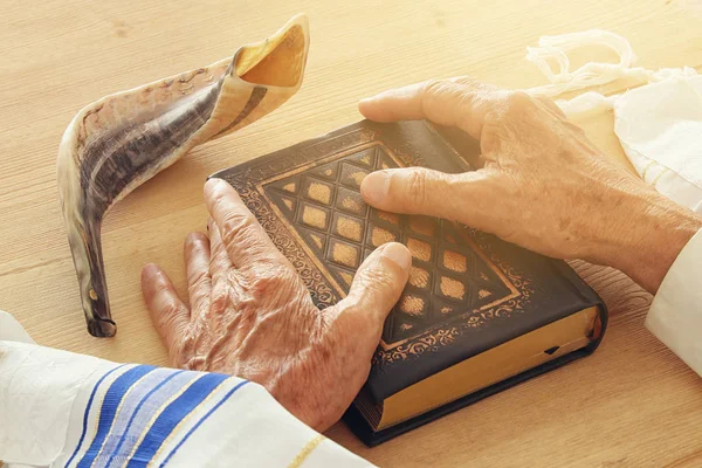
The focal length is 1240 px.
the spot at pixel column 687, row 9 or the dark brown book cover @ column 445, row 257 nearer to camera The dark brown book cover @ column 445, row 257
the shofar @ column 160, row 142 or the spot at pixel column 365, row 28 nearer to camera The shofar @ column 160, row 142
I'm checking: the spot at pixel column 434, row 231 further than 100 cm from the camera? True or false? False
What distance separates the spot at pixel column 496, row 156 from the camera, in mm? About 672 mm
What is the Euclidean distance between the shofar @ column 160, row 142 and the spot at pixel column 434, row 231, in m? About 0.170 m
